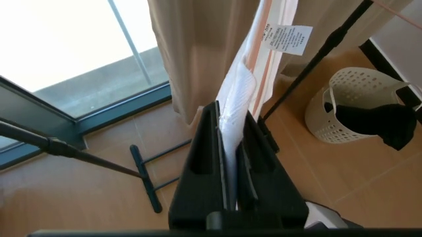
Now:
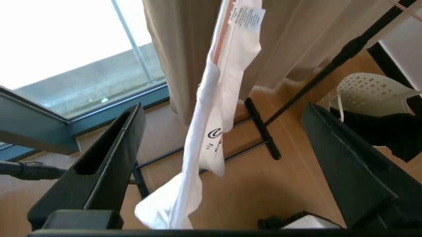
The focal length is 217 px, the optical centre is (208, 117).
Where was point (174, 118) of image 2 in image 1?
[175, 117]
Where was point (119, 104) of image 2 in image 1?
[124, 103]
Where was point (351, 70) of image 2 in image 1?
[343, 65]
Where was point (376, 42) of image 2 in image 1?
[367, 39]
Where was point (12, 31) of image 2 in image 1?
[30, 34]
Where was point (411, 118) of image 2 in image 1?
[400, 108]
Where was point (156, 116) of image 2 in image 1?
[159, 114]
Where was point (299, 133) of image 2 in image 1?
[296, 127]
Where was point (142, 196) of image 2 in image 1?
[146, 190]
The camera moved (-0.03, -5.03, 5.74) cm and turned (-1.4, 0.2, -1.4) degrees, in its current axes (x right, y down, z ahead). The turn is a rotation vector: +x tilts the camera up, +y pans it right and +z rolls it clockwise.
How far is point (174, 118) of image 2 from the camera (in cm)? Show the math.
Same point in image 1: (175, 117)
Lens distortion: small
Without the rotation = (175, 117) rotated by (1.4, -0.2, 1.4) degrees = (174, 111)
Shift in y = 111 − 118 = -7 px, too small to triangulate
Depth by eye ≈ 124.2 cm
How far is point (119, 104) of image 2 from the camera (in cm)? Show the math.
Same point in image 1: (124, 103)
Lens distortion: small
Without the rotation = (124, 103) rotated by (1.4, -0.2, 1.4) degrees = (123, 96)
Shift in y = 96 − 104 = -8 px, too small to triangulate
Depth by eye ≈ 123.3 cm
